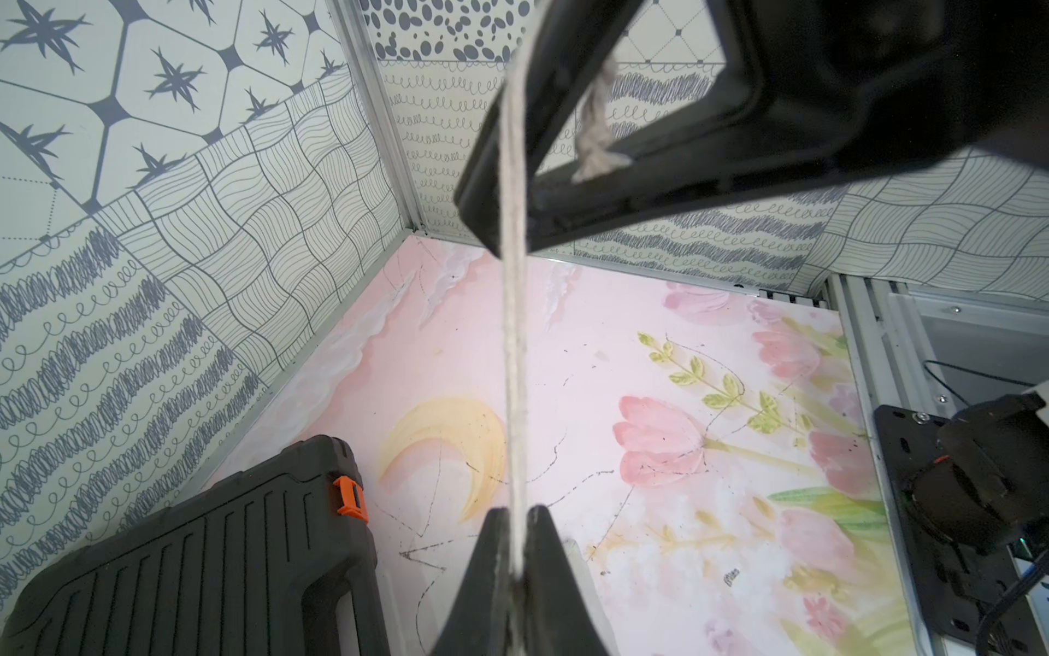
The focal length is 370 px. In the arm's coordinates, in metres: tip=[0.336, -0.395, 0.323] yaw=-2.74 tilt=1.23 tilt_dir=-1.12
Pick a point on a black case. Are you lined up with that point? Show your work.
Black case: pixel (227, 577)
Where the gripper would land, going straight down: (570, 642)
Offset right in the image ≈ -0.275 m
Offset up in the image ≈ 0.036 m
Image right, in the arm's axes = (cos(yaw), sin(yaw)) = (cos(-2.74), sin(-2.74)) = (-0.920, -0.391)
Image up, in the arm's axes = (-sin(yaw), cos(yaw)) = (0.391, -0.920)
Move = offset right · image right + offset up · image up = -0.275 · (-0.920, -0.391) + 0.036 · (0.391, -0.920) = (0.267, 0.074) m
New position = tip + move = (0.336, -0.395) + (0.267, 0.074) = (0.603, -0.321) m
Distance to move = √(0.267² + 0.074²) = 0.277 m
Lined up (within 0.02 m)? 0.277 ≥ 0.02, so no
